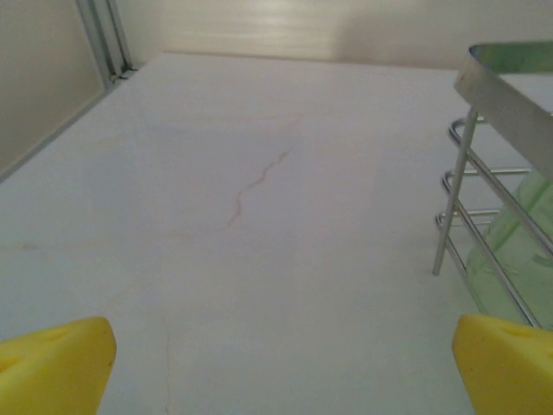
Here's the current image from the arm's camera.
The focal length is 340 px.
Distance from the end of the fingers to the dish rack near (485, 96), please. Use meters. Round it. Reply in plain English. About 0.10 m.
